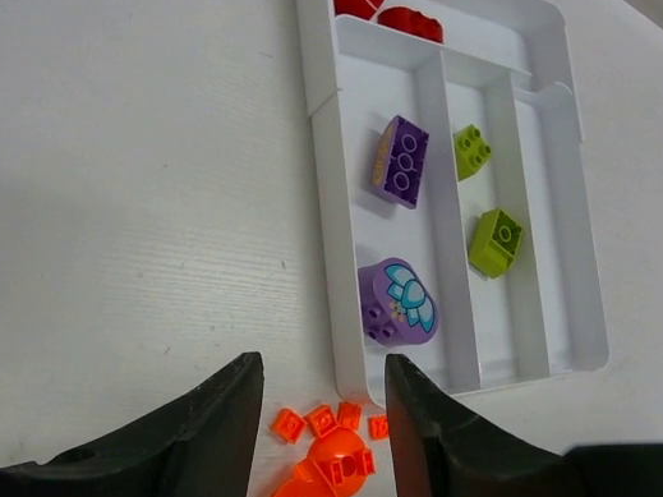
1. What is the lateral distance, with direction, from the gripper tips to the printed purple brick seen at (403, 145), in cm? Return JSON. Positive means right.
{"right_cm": 4.5}
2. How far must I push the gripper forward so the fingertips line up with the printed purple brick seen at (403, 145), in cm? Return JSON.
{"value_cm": 23.8}
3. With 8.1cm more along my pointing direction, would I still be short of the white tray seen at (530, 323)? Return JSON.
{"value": true}
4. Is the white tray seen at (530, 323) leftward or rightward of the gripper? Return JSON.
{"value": "right"}
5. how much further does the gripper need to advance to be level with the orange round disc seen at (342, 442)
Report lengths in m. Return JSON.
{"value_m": 0.056}
